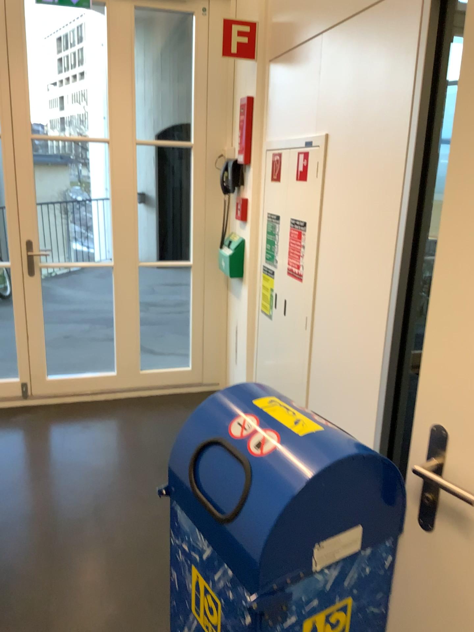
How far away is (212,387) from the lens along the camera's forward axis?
382 cm

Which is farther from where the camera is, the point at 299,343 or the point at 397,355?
the point at 299,343

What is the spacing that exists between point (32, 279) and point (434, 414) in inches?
116

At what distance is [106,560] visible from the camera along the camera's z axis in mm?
2162

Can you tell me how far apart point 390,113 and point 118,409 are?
2.57 meters

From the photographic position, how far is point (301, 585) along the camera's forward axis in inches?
38.3

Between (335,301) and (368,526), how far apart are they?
4.04 feet

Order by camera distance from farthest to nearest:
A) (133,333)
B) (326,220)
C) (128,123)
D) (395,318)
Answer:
(133,333), (128,123), (326,220), (395,318)

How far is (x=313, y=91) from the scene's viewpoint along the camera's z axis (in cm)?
231

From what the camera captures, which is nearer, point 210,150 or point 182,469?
point 182,469

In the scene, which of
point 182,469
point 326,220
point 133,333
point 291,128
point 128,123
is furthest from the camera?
point 133,333

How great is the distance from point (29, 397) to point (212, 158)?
2.00 meters

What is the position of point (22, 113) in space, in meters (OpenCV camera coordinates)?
(-1.31, -1.20, 3.24)

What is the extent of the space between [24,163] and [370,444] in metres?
2.62

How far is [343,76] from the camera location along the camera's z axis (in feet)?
6.72

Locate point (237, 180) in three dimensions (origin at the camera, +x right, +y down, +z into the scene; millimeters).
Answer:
(6, -792, 3254)

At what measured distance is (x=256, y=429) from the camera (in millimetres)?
1078

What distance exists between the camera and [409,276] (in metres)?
1.74

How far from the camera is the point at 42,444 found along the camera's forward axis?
9.96ft

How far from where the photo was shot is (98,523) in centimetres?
238

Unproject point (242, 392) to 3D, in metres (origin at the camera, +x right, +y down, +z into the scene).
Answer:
(0.01, 0.19, 1.22)

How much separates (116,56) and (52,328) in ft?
8.62

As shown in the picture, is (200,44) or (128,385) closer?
(200,44)
